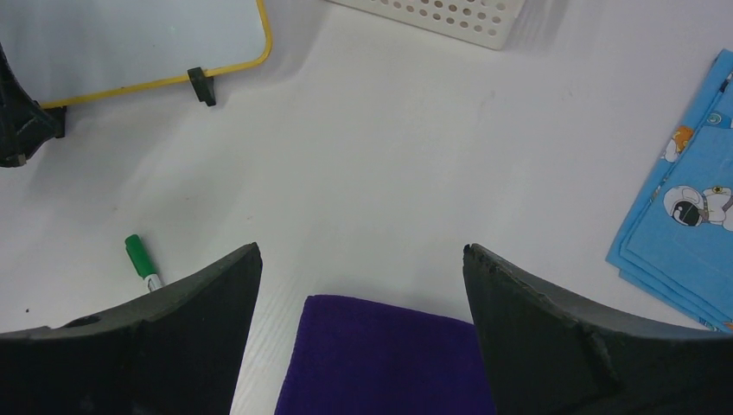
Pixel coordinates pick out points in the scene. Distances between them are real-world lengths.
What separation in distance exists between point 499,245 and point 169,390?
0.28 metres

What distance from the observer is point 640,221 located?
31.0 cm

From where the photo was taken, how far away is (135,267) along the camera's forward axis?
12.23 inches

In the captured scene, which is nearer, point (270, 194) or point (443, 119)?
point (270, 194)

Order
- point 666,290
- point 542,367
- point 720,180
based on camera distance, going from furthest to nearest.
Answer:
point 720,180 → point 666,290 → point 542,367

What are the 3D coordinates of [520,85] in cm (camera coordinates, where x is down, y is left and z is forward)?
(-12.5, -15.8, 37.6)

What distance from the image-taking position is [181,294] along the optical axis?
92 millimetres

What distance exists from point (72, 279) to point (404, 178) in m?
0.30

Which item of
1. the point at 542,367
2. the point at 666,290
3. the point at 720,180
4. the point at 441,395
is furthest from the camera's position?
the point at 720,180

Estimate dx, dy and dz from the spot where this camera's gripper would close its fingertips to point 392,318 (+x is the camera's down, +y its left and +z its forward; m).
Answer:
(0.065, -0.022, 0.129)

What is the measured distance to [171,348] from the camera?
3.15 inches

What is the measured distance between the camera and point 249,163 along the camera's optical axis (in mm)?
351

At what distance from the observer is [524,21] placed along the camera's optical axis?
409mm

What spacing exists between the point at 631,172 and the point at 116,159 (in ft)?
1.58

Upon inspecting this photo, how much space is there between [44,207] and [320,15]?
338mm

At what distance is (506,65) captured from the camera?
1.268 ft

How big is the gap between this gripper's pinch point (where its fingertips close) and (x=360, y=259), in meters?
0.16

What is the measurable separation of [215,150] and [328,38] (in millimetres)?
174

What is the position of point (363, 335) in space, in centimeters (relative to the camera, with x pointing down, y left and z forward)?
(9.3, 0.1, 27.2)

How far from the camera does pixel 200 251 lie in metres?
0.32

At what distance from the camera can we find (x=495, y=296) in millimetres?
111

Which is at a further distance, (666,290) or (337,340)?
(666,290)

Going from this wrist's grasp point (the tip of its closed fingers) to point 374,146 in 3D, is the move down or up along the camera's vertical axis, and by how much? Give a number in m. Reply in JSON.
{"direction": "up", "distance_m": 0.076}

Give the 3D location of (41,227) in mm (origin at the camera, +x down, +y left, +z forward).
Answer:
(17, 292, 334)

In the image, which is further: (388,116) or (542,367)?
(388,116)

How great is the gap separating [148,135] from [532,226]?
372 millimetres

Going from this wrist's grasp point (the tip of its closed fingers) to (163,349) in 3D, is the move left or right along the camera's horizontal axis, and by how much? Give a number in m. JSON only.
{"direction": "left", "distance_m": 0.040}
